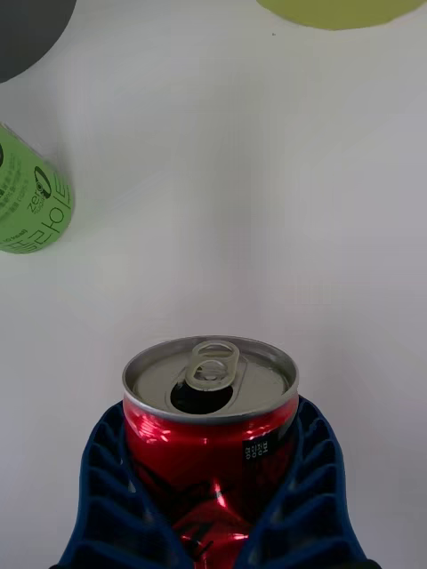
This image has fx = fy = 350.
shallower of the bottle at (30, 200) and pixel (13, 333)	bottle at (30, 200)
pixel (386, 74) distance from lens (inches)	8.5
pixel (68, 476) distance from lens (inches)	7.9
